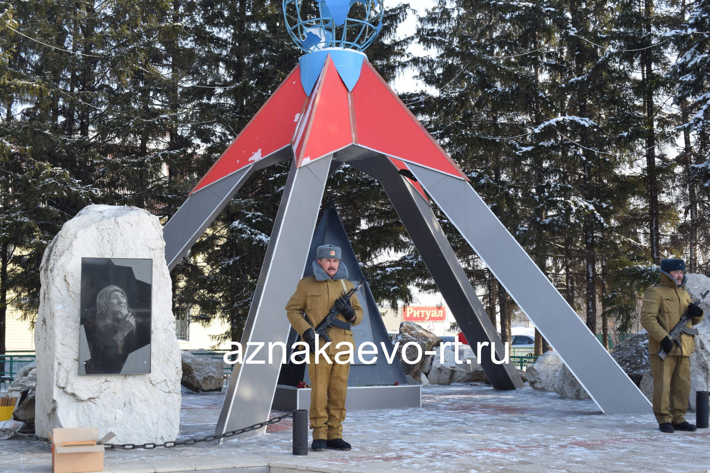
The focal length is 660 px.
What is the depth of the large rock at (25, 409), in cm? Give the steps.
Edges: (32, 389), (31, 425)
Physical size ≈ 39.2 cm
Apparent size = √((32 − 31)² + (425 − 389)²) = 36 px
Distance from the camera = focal length × physical size / apparent size = 660 × 39.2 / 36 = 718.7 cm
